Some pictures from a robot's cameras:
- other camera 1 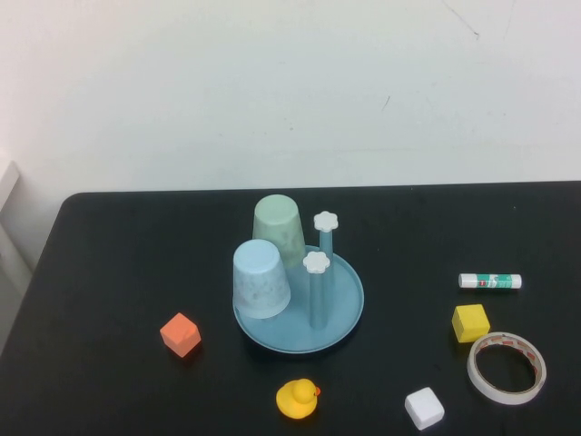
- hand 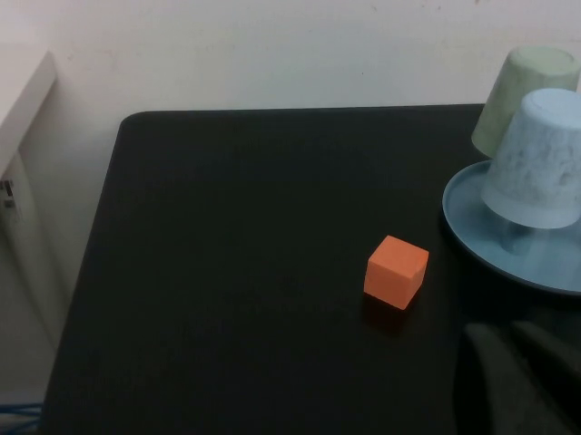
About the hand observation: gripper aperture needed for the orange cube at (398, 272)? 4.8 centimeters
